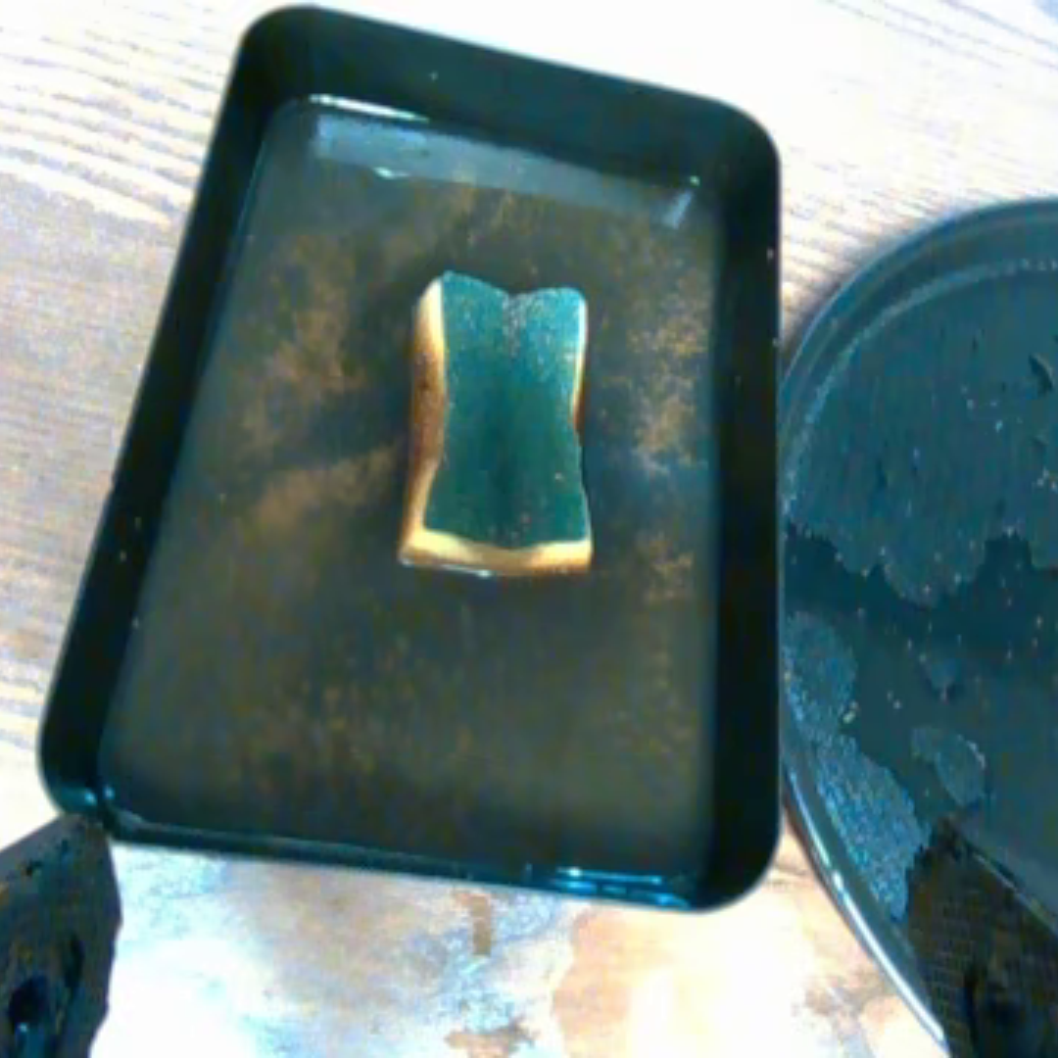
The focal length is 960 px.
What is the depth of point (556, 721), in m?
0.284
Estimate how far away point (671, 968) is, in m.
0.268
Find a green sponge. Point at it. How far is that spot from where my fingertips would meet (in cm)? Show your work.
Where the fingertips would meet: at (508, 868), depth ≈ 9.5 cm
Green sponge: at (498, 348), depth ≈ 29.3 cm
Ahead = object depth − fingertip depth = 29.3 − 9.5 = 19.8 cm
Right of the fingertips ≈ -0.5 cm
Down from the fingertips ≈ -9.0 cm
Distance = √(ahead² + right² + down²) = √(19.8² + (-0.5)² + (-9.0)²) = 21.8 cm
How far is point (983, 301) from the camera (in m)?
0.373
